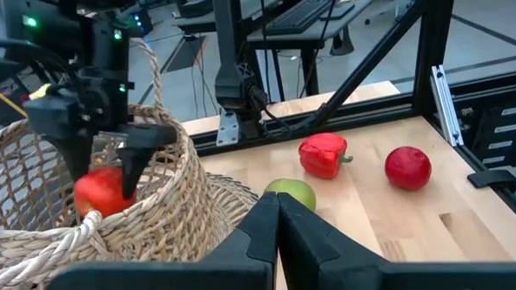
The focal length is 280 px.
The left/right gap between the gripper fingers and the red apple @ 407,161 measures twenty-three centimetres to the right.
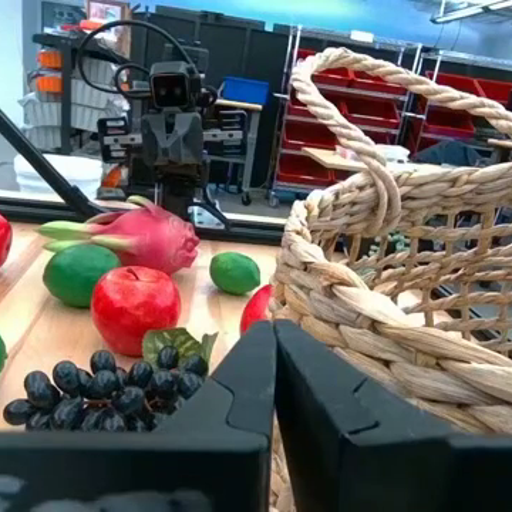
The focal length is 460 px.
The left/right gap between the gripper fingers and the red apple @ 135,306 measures nine centimetres to the left.
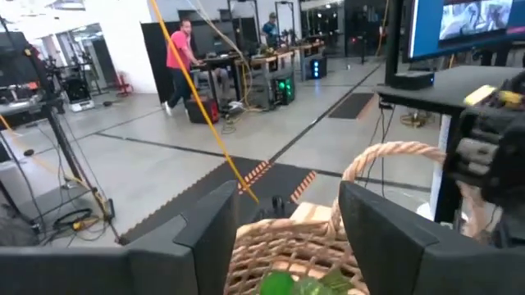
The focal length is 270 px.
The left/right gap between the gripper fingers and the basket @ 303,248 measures three centimetres to the right.
